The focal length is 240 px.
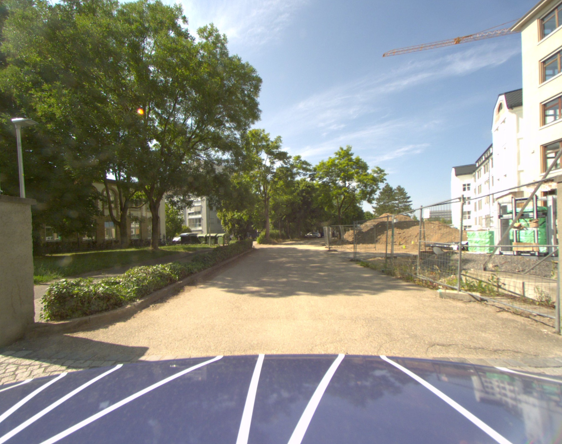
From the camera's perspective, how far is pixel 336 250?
65.9ft

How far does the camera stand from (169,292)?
214 inches

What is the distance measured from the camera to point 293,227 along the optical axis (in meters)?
50.8

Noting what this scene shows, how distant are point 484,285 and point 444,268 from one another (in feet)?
13.9

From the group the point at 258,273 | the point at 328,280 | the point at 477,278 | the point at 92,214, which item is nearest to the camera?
the point at 477,278

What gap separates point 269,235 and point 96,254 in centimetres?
1859

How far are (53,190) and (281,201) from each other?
2249 cm

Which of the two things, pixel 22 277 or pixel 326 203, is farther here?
pixel 326 203

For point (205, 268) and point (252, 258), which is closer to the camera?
point (205, 268)

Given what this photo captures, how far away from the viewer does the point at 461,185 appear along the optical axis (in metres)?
74.0

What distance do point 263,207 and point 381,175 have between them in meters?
14.0

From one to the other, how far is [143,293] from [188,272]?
2.42m

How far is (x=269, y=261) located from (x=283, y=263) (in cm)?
91

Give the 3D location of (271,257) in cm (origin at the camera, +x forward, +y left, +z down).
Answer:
(1460, 65, 222)

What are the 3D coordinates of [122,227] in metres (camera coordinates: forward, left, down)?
(20.79, 14.77, 0.50)

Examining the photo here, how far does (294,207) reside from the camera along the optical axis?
34928 millimetres

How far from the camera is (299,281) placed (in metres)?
7.44

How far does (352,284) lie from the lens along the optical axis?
22.5 feet

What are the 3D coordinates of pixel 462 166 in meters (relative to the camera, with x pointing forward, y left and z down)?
(75.00, -52.36, -15.86)

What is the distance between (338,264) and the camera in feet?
37.9

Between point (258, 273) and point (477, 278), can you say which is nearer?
point (477, 278)

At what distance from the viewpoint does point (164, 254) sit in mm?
14960

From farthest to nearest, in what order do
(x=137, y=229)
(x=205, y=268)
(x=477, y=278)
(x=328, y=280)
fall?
(x=137, y=229)
(x=205, y=268)
(x=328, y=280)
(x=477, y=278)
